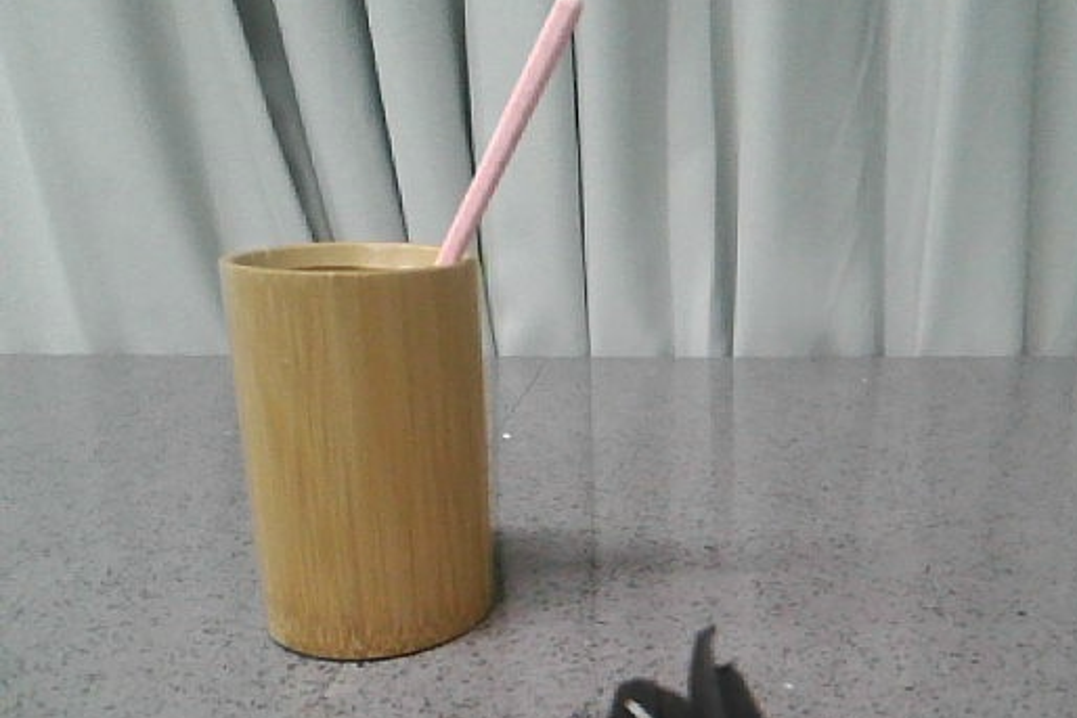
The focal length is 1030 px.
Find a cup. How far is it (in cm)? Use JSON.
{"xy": [357, 338], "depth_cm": 31.4}
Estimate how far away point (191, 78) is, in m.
0.715
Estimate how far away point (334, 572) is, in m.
0.339
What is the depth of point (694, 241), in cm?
75.6
